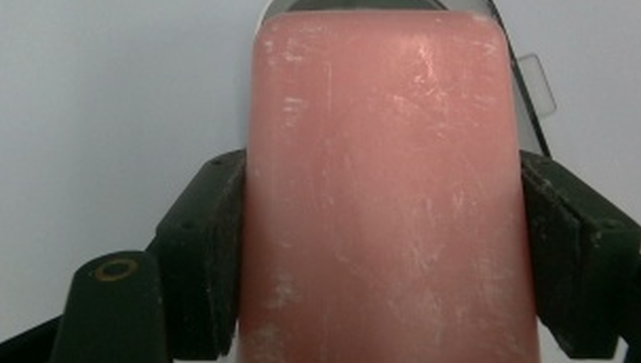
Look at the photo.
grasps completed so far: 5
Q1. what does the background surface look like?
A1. it's a plain, pale grey-white surface.

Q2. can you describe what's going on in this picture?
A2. a scuffed pink block with rounded corners sits between two dark gripper fingers, filling the middle of the view. behind it, part of something with a dark edge and a small clear tab pokes out against a pale background.

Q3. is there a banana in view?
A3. no, there's no banana in view.

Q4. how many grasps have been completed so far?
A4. 5 grasps have been completed so far.

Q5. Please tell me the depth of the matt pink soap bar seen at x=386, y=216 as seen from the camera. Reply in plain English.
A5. Depth: 7.1 cm.

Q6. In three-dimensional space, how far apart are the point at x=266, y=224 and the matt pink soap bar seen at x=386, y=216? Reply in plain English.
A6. Roughly 1.9 cm.

